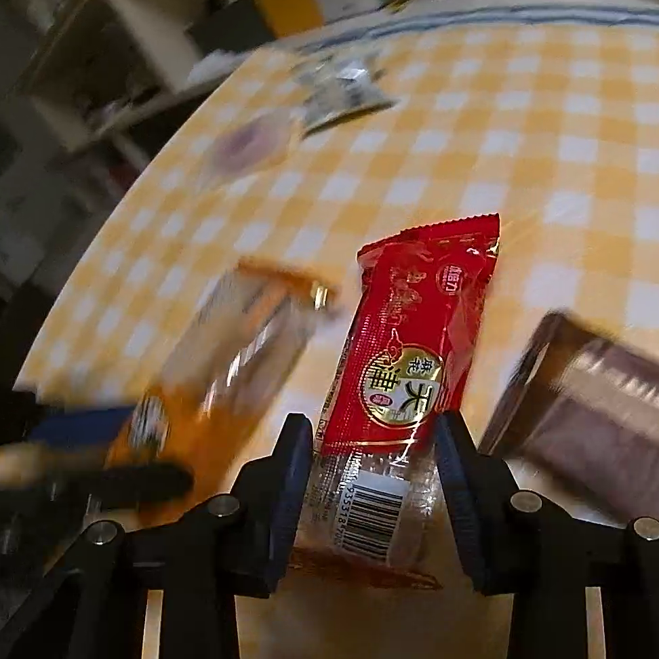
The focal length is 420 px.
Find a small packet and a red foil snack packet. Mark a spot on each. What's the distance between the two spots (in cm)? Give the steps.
Small packet: pixel (230, 363), depth ≈ 14.6 cm
Red foil snack packet: pixel (403, 366), depth ≈ 12.7 cm
Gap across the image ≈ 6.1 cm
Depth gap = 14.6 − 12.7 = 1.9 cm
Distance = √(gap across the image² + depth gap²) = √(6.1² + 1.9²) = 6.4 cm
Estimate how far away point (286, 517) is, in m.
0.083
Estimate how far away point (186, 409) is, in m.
0.135
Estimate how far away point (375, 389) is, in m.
0.127
